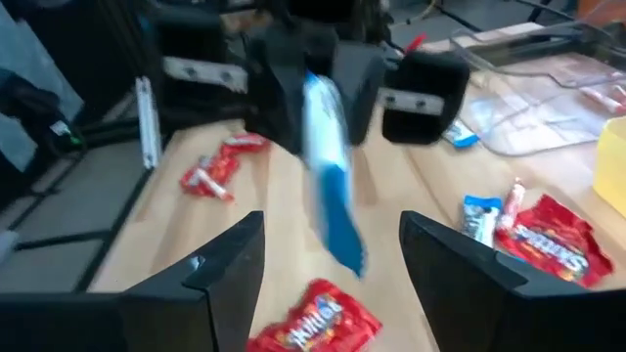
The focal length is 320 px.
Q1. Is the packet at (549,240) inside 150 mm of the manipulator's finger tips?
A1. No

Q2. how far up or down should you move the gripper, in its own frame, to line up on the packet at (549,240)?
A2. 90 mm down

